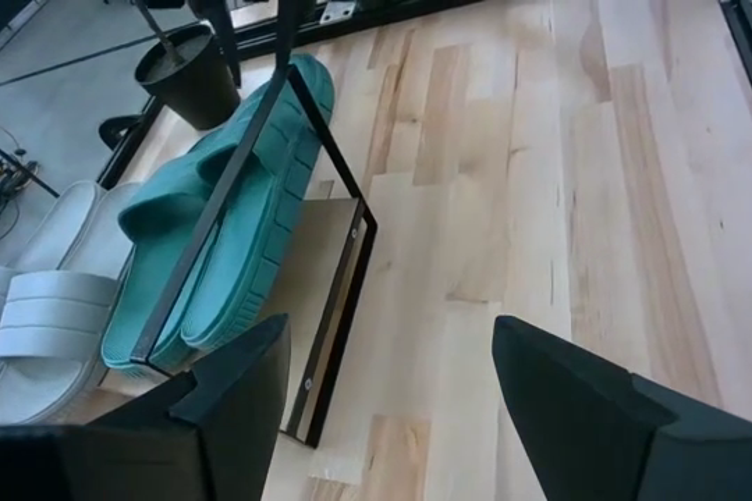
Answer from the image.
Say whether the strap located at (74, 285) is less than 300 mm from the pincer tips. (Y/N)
N
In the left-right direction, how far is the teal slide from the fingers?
left 77 mm
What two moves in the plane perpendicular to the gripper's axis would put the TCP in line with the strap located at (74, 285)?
left 241 mm; down 96 mm
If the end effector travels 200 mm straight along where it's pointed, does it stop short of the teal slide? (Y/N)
N
